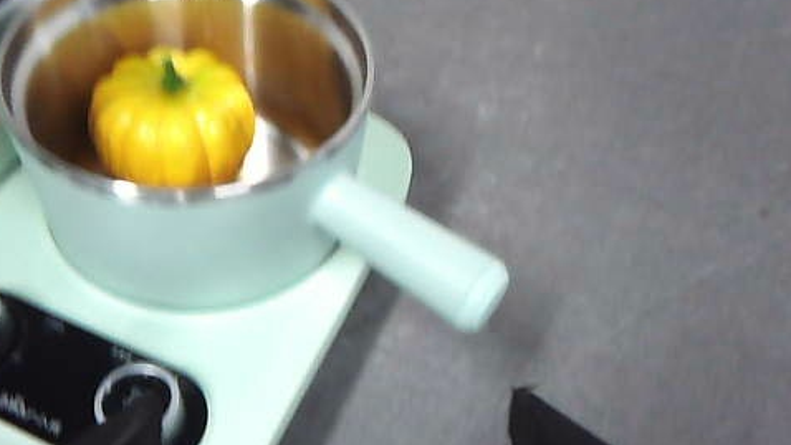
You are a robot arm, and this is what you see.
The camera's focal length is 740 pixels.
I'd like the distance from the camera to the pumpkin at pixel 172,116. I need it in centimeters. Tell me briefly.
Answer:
Roughly 34.5 centimetres from the viewpoint.
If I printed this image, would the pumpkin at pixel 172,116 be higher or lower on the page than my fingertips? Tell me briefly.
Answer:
In the image, the pumpkin at pixel 172,116 appears higher than the fingertips.
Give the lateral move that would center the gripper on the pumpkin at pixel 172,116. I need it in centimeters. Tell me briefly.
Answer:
For the pumpkin at pixel 172,116: 7.4 centimetres to the left.
